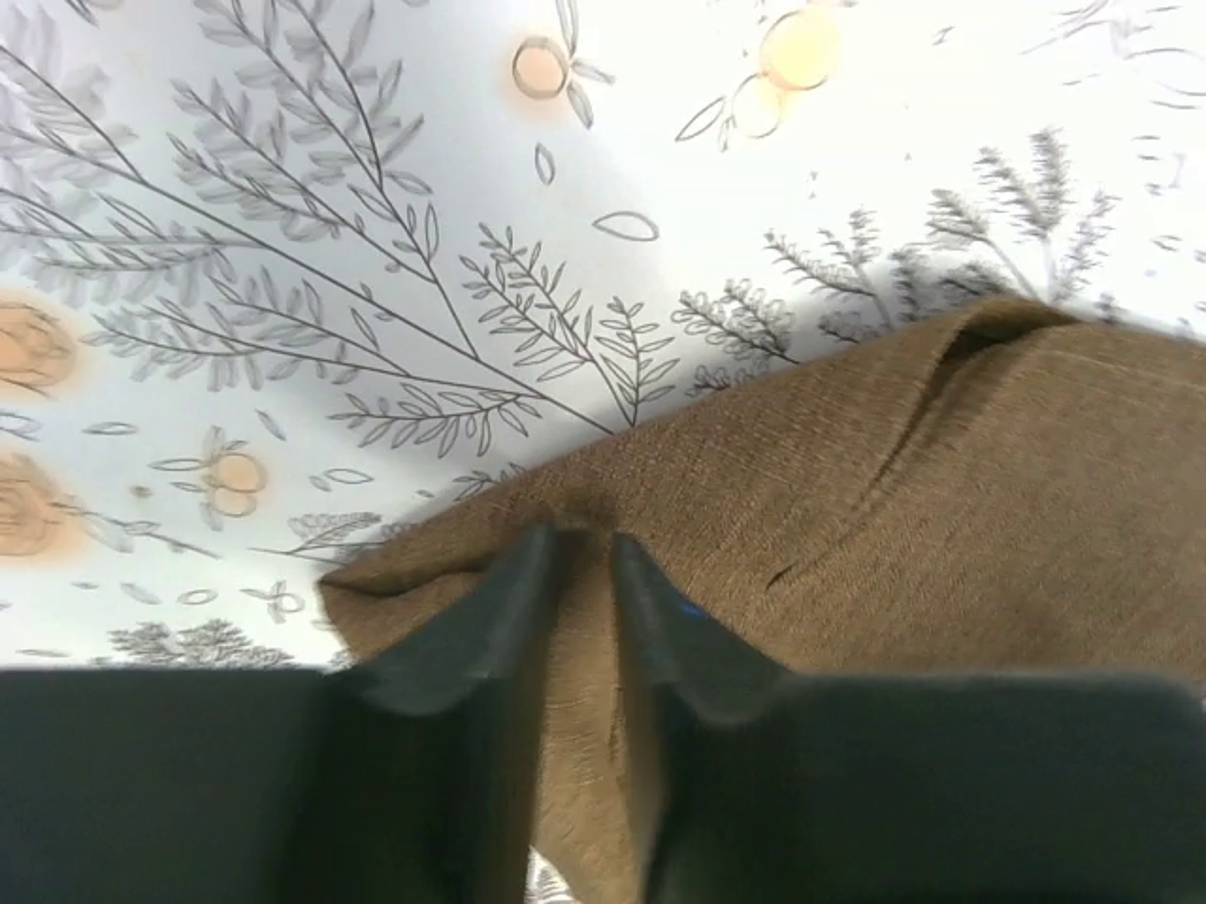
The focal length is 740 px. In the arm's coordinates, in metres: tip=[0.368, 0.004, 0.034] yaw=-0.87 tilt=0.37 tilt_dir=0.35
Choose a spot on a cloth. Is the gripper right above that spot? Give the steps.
Cloth: at (969, 490)
Spot straight below the gripper: (576, 525)
Error right in the picture ≈ 0.093 m
Error up in the picture ≈ -0.001 m
Picture right, in the arm's axes = (cos(yaw), sin(yaw)) = (cos(-0.87), sin(-0.87)) = (0.645, -0.764)
Picture up, in the arm's axes = (-sin(yaw), cos(yaw)) = (0.764, 0.645)
Move = error right * picture right + error up * picture up = 0.093 * (0.645, -0.764) + (-0.001) * (0.764, 0.645) = (0.059, -0.072) m
Goal = tip + move = (0.368, 0.004) + (0.059, -0.072) = (0.427, -0.068) m
Distance to move = sqrt(0.059^2 + (-0.072)^2) = 0.093 m
Lined up (within 0.02 m)? 0.093 >= 0.02, so no
